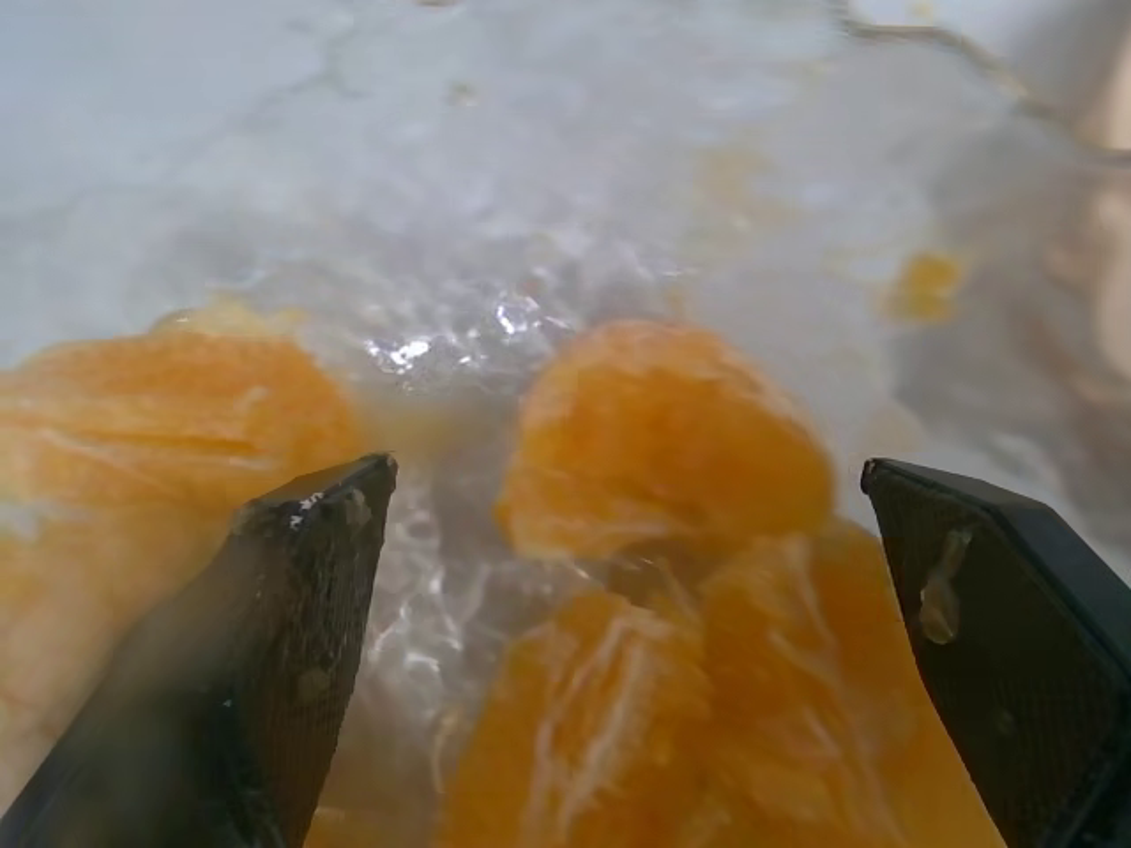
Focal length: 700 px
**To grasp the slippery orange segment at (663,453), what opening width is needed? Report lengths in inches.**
1.6 inches.

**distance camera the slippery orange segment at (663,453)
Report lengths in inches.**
3.8 inches.

